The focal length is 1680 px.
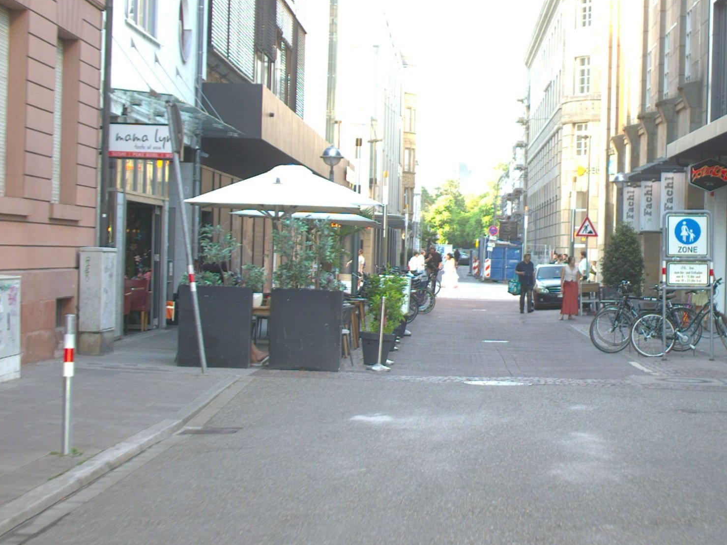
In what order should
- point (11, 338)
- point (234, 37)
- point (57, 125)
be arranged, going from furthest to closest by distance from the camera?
1. point (234, 37)
2. point (57, 125)
3. point (11, 338)

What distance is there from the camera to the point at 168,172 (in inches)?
1105

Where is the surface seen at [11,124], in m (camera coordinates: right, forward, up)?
(-3.85, 18.52, 1.62)

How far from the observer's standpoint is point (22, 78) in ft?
63.4

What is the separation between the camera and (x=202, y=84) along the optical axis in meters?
30.8

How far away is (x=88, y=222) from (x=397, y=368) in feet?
14.5

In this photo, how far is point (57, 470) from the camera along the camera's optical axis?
11494 mm

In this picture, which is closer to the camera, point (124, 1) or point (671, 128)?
point (124, 1)

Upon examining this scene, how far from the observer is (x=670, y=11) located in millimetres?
55245

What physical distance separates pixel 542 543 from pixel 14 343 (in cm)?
932

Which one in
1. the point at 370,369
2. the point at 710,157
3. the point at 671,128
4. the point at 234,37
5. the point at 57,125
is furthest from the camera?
the point at 671,128

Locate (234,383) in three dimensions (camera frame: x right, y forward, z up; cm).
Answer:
(-143, 1874, -123)

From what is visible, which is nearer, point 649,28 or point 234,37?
point 234,37

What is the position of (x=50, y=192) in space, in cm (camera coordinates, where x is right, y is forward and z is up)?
(-369, 1996, 93)

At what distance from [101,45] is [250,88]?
32.1 feet

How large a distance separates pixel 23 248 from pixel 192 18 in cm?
1156

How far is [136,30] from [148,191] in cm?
272

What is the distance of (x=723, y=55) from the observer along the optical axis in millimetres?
42434

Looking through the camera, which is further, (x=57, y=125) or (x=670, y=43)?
(x=670, y=43)

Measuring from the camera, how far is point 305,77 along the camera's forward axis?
1909 inches

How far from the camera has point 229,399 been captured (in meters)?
17.2

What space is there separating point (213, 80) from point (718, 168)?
39.5ft

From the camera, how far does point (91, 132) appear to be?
2214 cm
